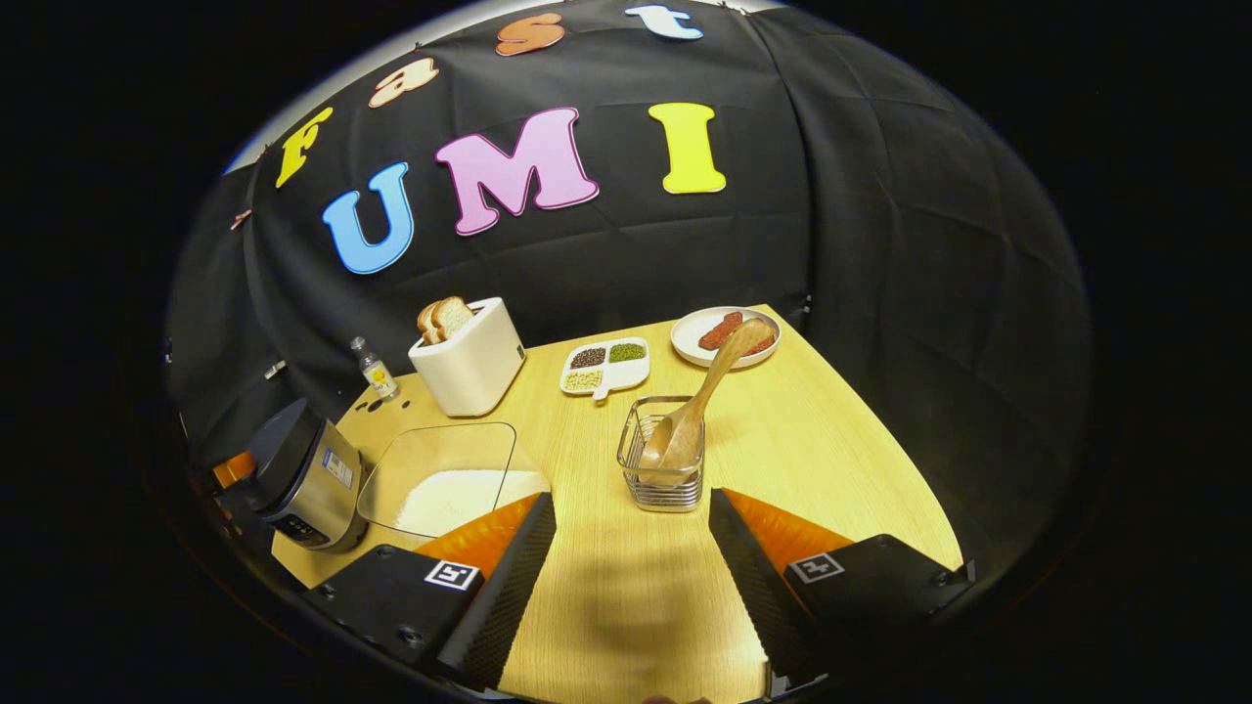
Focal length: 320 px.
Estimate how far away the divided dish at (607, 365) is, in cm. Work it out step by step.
Real span ≈ 16.0 cm
Opposite edges: (560, 377), (649, 363)
Apparent span = √((649 − 560)² + (377 − 363)²) = 90 px
Distance = focal length × real span ÷ apparent span = 320 × 16.0 ÷ 90 = 56.9 cm
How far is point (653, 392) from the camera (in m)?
0.486
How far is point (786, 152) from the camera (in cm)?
60.8
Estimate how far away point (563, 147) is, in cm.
55.4
